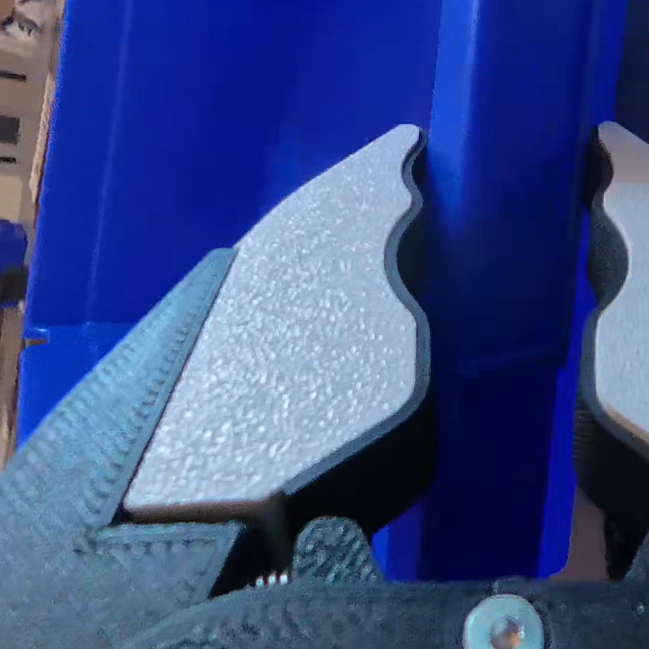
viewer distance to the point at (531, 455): 4.8 inches
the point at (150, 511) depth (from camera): 2.9 inches
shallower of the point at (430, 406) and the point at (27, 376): the point at (430, 406)
